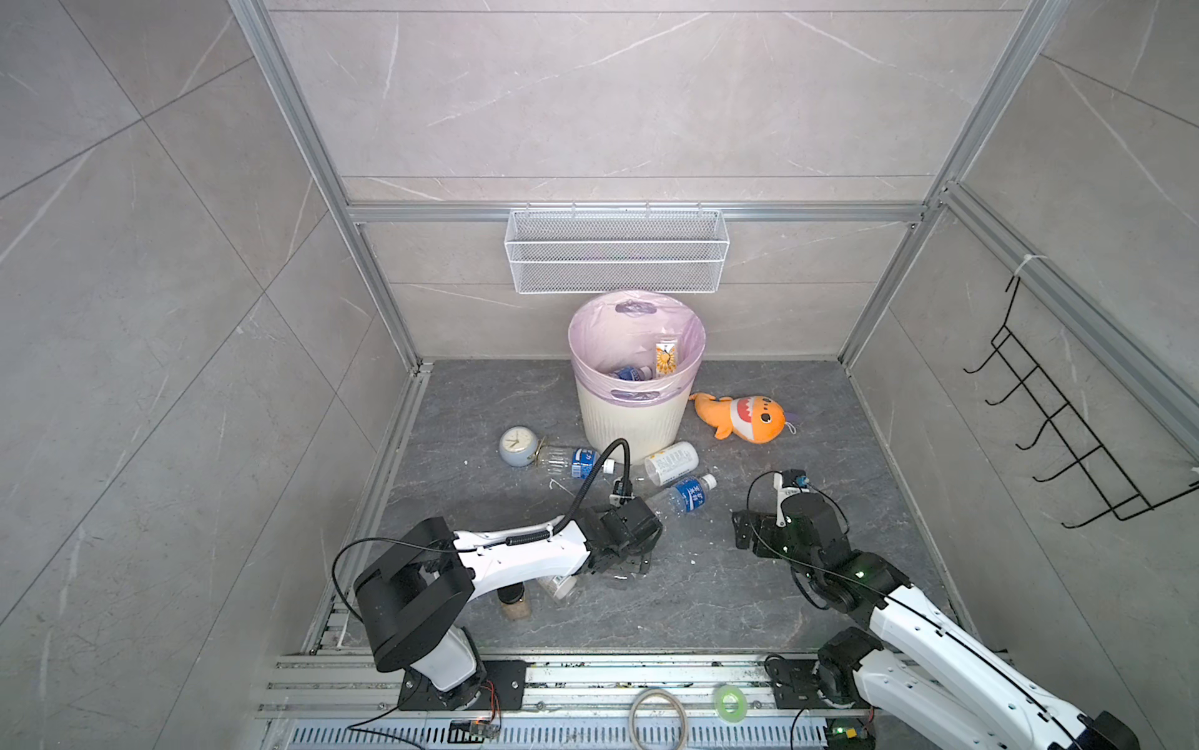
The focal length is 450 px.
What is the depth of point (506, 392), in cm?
116.3
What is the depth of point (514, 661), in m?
0.770
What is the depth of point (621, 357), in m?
1.058
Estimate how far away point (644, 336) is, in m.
1.013
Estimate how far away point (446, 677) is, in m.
0.605
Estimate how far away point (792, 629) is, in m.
0.815
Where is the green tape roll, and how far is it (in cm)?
(719, 695), 74.4 cm
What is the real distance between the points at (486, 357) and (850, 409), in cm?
96.1
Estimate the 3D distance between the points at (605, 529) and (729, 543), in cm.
38.4
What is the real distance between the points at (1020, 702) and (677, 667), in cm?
46.9
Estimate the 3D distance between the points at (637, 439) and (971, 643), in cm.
58.1
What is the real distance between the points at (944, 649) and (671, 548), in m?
0.479
